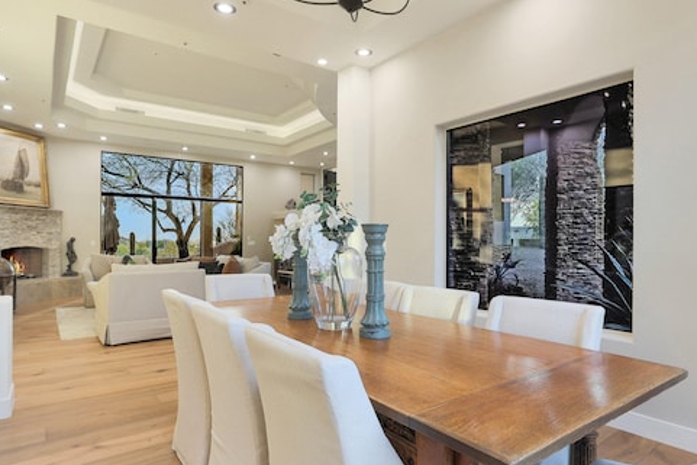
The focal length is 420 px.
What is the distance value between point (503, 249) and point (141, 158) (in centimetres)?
870

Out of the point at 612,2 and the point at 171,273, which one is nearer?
the point at 612,2

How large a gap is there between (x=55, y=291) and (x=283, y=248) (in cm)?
814

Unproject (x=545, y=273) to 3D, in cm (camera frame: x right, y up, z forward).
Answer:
(152, -31, 311)

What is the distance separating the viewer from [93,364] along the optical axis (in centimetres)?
407

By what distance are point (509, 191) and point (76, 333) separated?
17.3 ft

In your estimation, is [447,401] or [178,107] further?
[178,107]

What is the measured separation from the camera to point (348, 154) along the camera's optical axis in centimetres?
460

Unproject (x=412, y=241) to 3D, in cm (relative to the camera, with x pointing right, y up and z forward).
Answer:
(63, -9, 407)

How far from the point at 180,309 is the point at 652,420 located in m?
2.71

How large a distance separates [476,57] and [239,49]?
307 cm

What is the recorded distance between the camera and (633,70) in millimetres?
2494

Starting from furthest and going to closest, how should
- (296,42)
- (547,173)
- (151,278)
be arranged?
(151,278)
(296,42)
(547,173)

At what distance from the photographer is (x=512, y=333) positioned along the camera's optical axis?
1915mm

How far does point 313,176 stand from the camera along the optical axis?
468 inches

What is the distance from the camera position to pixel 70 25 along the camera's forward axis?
5.03 metres

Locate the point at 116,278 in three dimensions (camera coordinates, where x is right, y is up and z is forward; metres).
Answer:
(-2.52, -0.52, 4.76)

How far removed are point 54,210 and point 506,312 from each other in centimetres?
915

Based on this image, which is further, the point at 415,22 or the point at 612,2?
the point at 415,22

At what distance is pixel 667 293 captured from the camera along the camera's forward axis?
230 centimetres

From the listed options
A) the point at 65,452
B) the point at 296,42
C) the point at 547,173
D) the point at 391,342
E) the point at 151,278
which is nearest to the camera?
the point at 391,342

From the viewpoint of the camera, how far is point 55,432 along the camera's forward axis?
103 inches

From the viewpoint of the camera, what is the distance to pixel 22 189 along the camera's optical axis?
26.3ft
